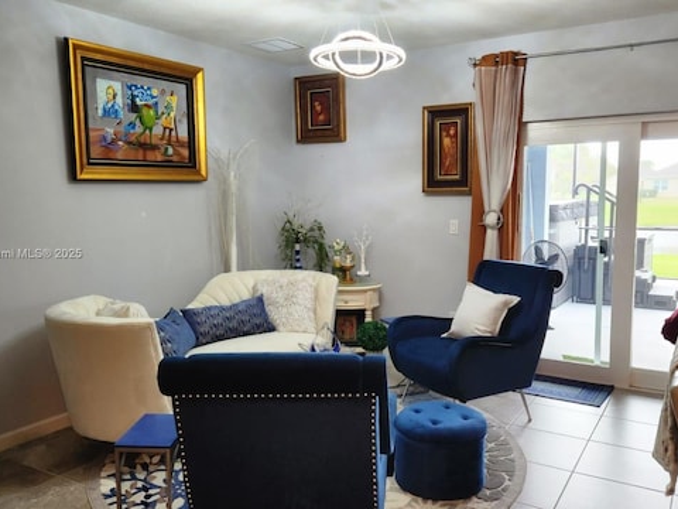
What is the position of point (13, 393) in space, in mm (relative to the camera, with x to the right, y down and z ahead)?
(-1870, 800, 3447)

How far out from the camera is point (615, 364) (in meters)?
4.19

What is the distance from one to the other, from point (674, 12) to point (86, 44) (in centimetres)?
367

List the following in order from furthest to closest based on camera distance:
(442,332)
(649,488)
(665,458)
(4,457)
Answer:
1. (442,332)
2. (4,457)
3. (649,488)
4. (665,458)

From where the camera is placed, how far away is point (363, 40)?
3.08 m

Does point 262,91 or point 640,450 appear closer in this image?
point 640,450

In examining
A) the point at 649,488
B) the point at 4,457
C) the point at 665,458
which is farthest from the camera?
the point at 4,457

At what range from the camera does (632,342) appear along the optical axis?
4.15 m

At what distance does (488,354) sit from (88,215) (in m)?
2.59

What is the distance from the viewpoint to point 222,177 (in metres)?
4.68

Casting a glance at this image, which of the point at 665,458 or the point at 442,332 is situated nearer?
the point at 665,458

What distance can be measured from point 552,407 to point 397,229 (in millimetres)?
1889

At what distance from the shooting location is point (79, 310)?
3.25 metres

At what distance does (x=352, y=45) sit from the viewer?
305cm

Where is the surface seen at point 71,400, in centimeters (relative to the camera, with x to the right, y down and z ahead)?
(-140, 76, 313)

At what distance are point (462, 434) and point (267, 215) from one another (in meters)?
3.08

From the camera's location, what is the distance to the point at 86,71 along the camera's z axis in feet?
12.0

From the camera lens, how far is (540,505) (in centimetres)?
267

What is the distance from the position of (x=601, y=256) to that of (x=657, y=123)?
3.18 ft

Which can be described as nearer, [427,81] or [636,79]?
[636,79]

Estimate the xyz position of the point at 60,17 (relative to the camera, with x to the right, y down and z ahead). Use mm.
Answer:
(-1654, -1404, 3553)

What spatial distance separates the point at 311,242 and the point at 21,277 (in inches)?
95.0

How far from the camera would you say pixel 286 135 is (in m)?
5.38
